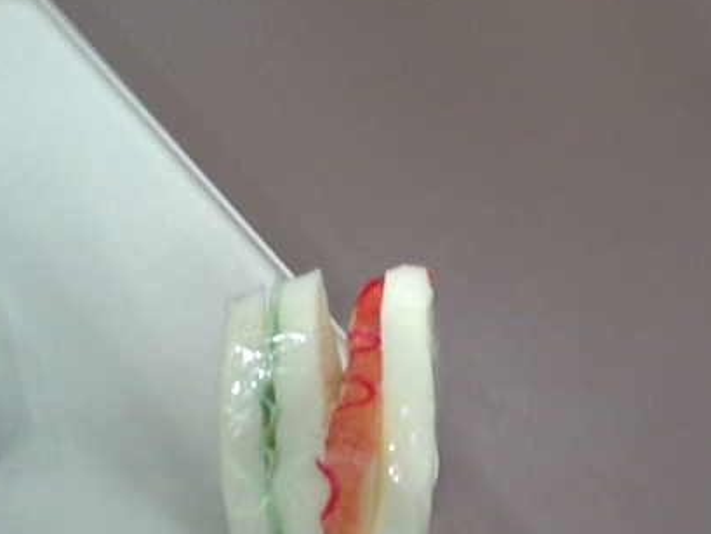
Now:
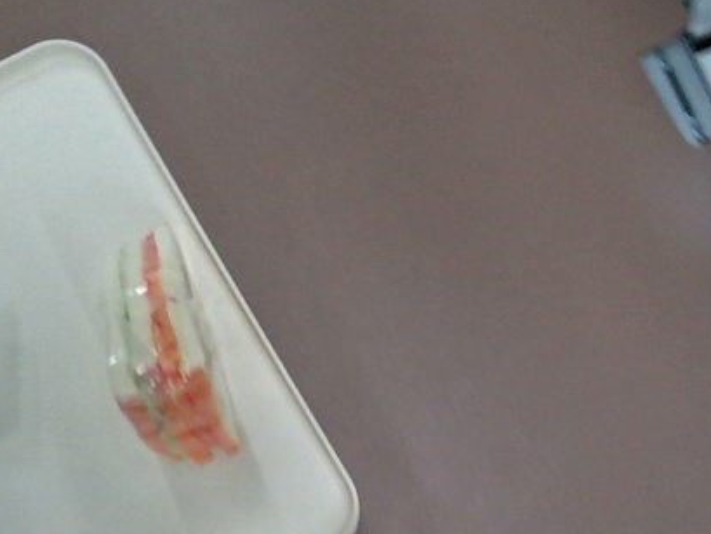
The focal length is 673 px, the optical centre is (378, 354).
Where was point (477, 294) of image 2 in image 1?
[526, 175]
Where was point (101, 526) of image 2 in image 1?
[148, 524]
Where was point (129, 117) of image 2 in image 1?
[78, 47]
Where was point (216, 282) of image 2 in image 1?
[220, 221]
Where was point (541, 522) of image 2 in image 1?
[650, 426]
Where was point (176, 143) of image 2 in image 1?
[139, 67]
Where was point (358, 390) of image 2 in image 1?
hidden
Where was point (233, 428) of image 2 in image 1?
hidden
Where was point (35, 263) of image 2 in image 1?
[8, 240]
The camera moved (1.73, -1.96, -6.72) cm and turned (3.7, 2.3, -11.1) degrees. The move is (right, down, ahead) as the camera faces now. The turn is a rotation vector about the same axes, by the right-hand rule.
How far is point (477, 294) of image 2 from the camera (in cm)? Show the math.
Match in image 1: (526, 175)
Lens distortion: small
Without the rotation = (526, 175) rotated by (-3.7, -2.3, 11.1) degrees = (523, 250)
Shift in x = 523 - 477 = 46 px
Pixels from centre = 523 - 378 = 145 px
Depth = (focal length × move right - pixels from centre × move ahead) / shift = (673 × 1.73 - 145 × (-6.72)) / 46 = (1164.29 - (-974.4)) / 46 = 2138.69 / 46 = 46.5 cm
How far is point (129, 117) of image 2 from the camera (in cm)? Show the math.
Match in image 1: (78, 47)
Lens distortion: small
Without the rotation = (78, 47) rotated by (-3.7, -2.3, 11.1) degrees = (115, 40)
Shift in y = 40 - 117 = -77 px
Pixels from centre = 40 - 354 = -314 px
Depth = (focal length × move down - pixels from centre × move ahead) / shift = (673 × (-1.96) - (-314) × (-6.72)) / (-77) = (-1319.08 - 2110.08) / (-77) = -3429.16 / (-77) = 44.5 cm
